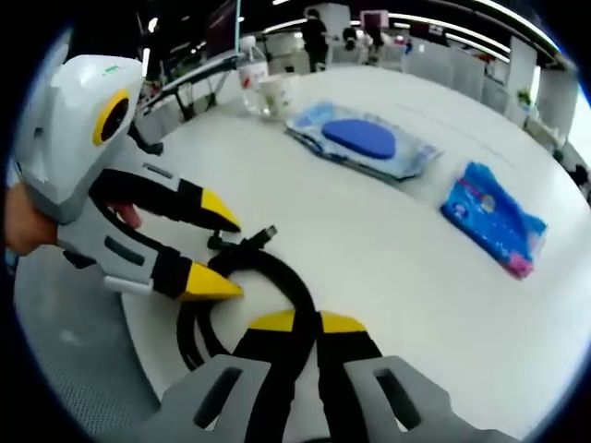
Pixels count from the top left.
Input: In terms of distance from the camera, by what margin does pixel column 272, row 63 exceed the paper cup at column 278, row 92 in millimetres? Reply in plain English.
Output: About 3163mm.
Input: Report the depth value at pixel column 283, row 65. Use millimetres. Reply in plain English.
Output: 3417mm.
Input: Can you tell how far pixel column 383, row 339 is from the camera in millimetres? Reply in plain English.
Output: Around 105mm.
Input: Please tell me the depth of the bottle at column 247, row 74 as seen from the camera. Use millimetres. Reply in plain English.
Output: About 281mm.
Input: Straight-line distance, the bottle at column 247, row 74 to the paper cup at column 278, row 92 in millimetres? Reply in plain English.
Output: The distance is about 102mm.
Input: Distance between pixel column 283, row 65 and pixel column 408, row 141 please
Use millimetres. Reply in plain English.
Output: Close to 4832mm.
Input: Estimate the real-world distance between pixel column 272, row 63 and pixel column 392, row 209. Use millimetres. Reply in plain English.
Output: Somewhere around 5084mm.
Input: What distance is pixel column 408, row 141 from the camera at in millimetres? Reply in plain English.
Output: 218mm from the camera.
